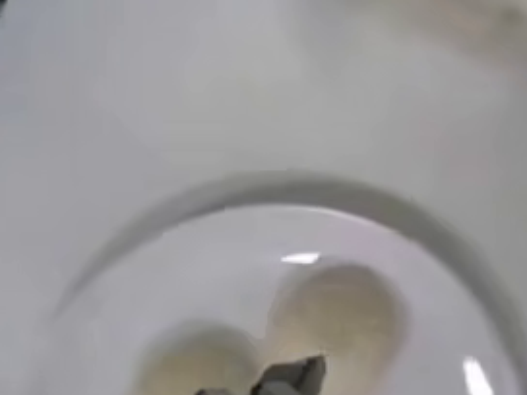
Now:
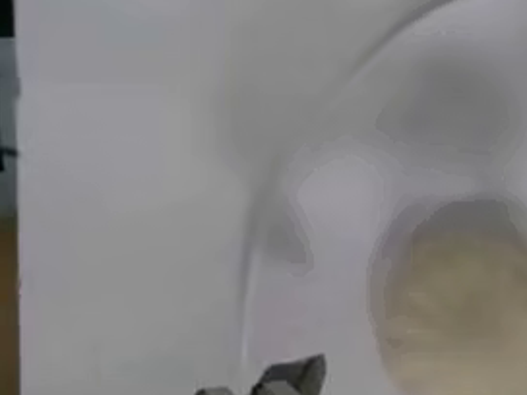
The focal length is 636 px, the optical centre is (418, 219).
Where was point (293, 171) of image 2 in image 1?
[133, 250]
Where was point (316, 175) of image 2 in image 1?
[148, 259]
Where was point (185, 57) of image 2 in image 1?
[87, 140]
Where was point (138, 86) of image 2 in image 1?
[44, 147]
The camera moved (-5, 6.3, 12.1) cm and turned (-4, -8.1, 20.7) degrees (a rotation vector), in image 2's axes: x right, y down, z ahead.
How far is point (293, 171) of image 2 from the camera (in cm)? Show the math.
Match in image 1: (133, 250)
Lens distortion: small
Corrected for the turn = (133, 250) rotated by (4, 8.1, -20.7) degrees = (254, 284)
Disparity in y = 284 − 171 = 113 px
Pixels from centre = 284 − 219 = 65 px
Depth = (focal length × move down − pixels from centre × move ahead) / disparity = (636 × 6.3 − 65 × 12.1) / 113 = (4006.8 − 786.5) / 113 = 3220.3 / 113 = 28.5 cm
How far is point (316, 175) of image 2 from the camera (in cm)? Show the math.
Match in image 1: (148, 259)
Lens distortion: small
Corrected for the turn = (148, 259) rotated by (4, 8.1, -20.7) degrees = (270, 287)
Disparity in y = 287 − 175 = 112 px
Pixels from centre = 287 − 219 = 68 px
Depth = (focal length × move down − pixels from centre × move ahead) / disparity = (636 × 6.3 − 68 × 12.1) / 112 = (4006.8 − 822.8) / 112 = 3184 / 112 = 28.4 cm
